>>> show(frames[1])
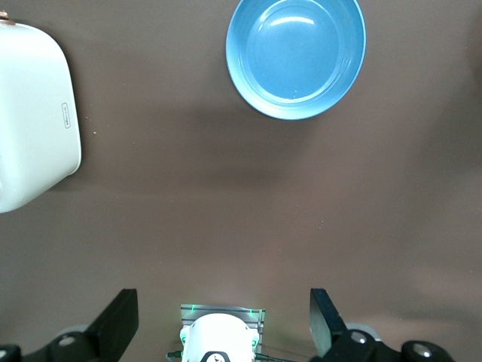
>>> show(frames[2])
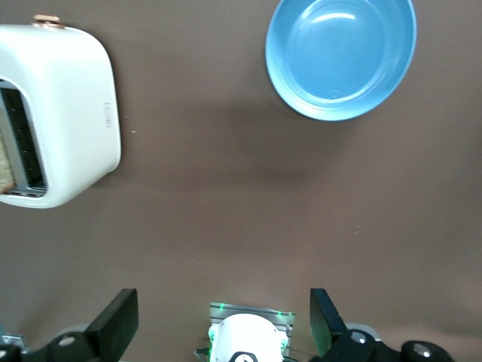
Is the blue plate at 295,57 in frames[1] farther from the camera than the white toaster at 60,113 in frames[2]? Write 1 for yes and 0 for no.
1
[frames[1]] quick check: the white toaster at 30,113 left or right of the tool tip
left
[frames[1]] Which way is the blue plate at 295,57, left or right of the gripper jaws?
right
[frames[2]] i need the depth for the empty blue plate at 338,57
approximately 41.8 cm
